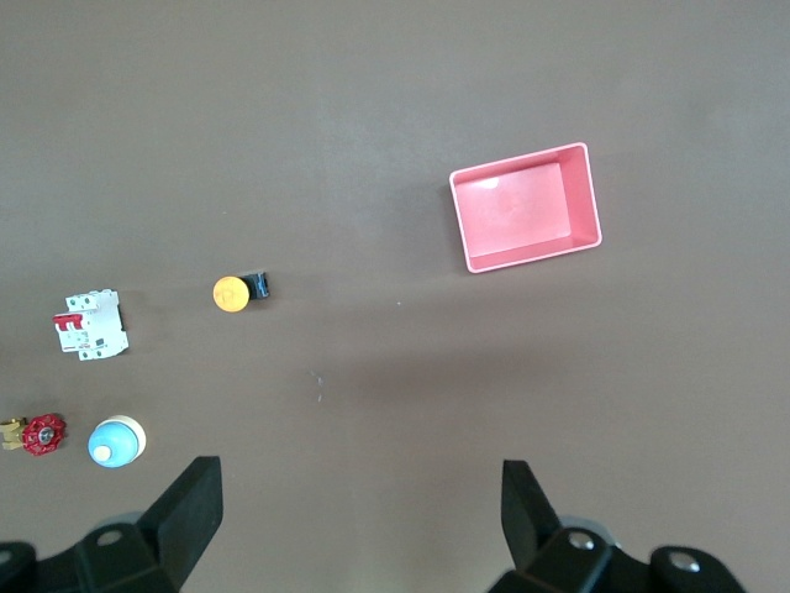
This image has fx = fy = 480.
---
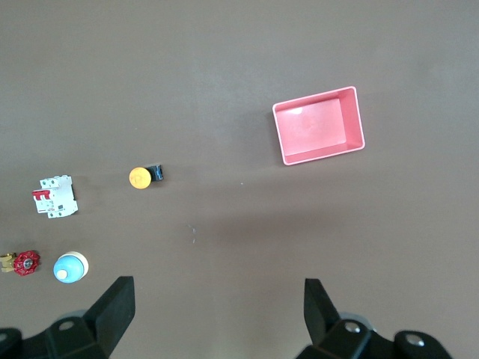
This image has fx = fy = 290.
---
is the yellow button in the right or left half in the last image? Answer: left
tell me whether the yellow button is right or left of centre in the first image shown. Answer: left
